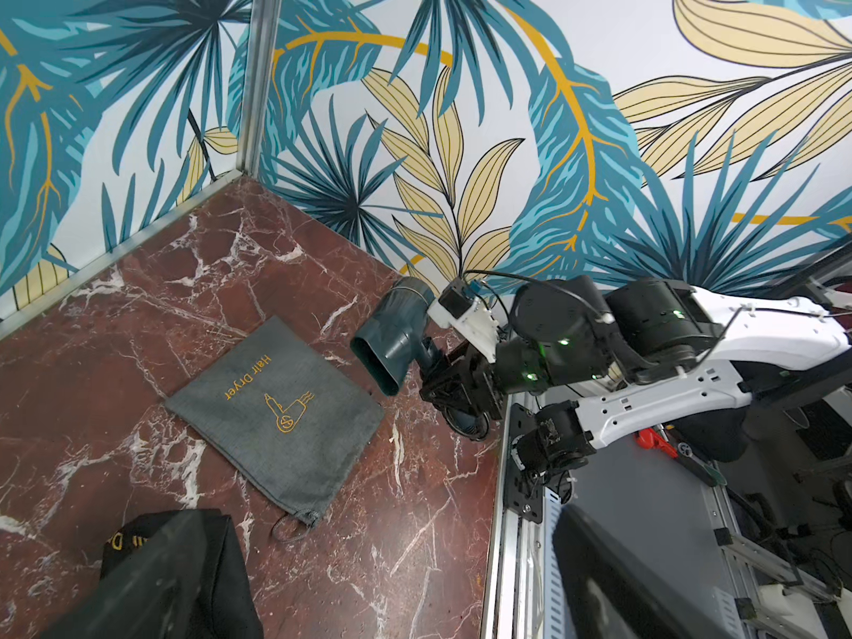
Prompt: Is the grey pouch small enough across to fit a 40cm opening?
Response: yes

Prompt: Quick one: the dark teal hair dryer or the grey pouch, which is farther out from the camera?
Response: the grey pouch

